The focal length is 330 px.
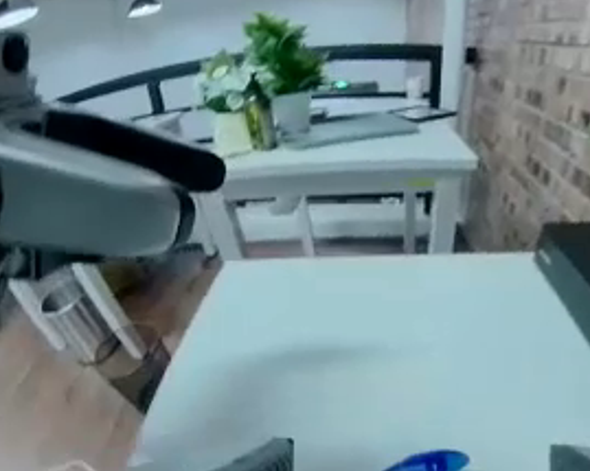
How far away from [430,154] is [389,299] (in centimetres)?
43.7

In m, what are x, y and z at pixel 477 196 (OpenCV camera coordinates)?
(0.796, -0.198, 1.337)

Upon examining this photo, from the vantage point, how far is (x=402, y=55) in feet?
4.497

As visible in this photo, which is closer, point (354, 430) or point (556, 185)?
point (354, 430)

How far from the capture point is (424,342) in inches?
9.19

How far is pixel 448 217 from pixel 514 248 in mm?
452

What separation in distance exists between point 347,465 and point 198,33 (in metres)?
6.169

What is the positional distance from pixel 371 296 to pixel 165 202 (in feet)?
0.729

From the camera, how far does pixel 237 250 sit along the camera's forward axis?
80.0cm

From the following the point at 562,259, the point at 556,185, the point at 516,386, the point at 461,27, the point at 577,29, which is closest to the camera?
the point at 516,386

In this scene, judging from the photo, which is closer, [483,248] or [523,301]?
[523,301]

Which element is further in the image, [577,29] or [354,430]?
[577,29]

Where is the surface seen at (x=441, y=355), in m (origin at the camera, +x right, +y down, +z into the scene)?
(0.105, 0.091, 0.219)

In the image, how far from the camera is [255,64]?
2.552ft

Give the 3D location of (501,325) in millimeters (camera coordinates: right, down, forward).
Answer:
(165, 73, 228)

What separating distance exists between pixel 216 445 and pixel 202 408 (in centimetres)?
3.3

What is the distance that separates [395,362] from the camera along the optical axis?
0.739 ft

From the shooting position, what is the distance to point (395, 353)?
232 mm

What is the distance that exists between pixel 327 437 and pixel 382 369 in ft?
0.209

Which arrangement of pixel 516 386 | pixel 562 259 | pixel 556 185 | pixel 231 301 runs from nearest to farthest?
pixel 516 386 < pixel 562 259 < pixel 231 301 < pixel 556 185

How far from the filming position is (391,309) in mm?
273

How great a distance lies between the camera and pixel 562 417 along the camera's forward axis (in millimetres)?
147

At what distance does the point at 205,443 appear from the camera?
20.6 cm
